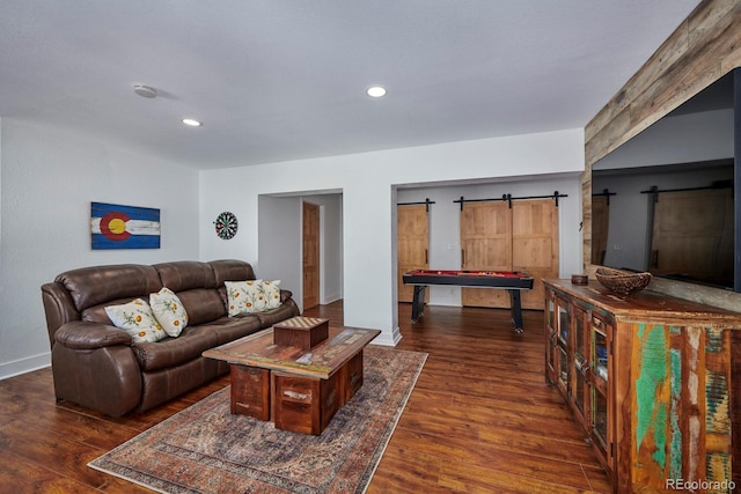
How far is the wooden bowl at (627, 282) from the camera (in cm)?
180.4
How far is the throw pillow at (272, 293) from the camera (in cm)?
396.0
